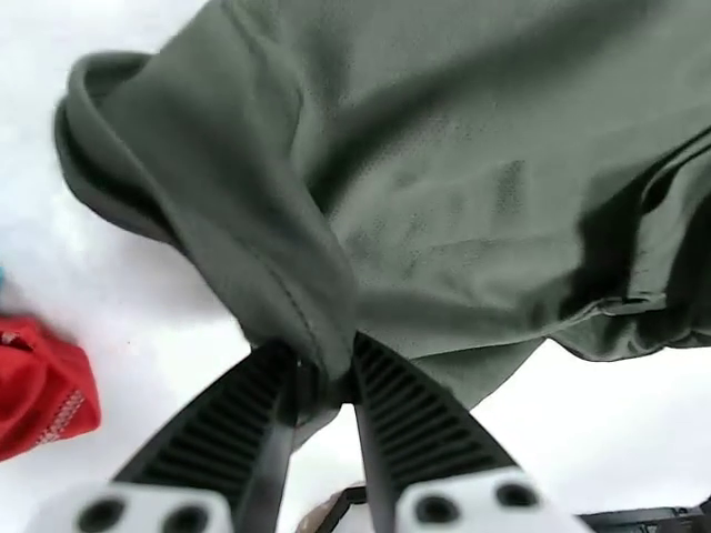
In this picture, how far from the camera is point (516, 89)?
5.8 inches
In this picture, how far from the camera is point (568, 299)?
7.4 inches
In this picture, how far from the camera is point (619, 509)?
10.9 inches
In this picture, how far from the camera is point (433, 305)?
7.2 inches
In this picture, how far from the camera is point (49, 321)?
7.4 inches
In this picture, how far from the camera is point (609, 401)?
8.8 inches
